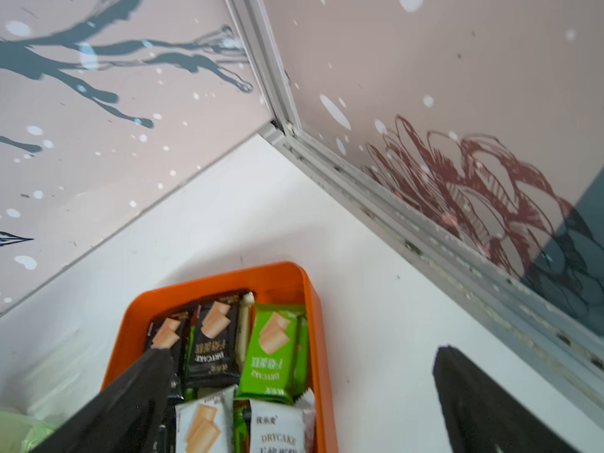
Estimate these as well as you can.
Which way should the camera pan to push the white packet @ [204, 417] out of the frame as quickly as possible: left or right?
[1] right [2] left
1

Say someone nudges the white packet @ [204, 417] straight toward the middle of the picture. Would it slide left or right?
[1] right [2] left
1

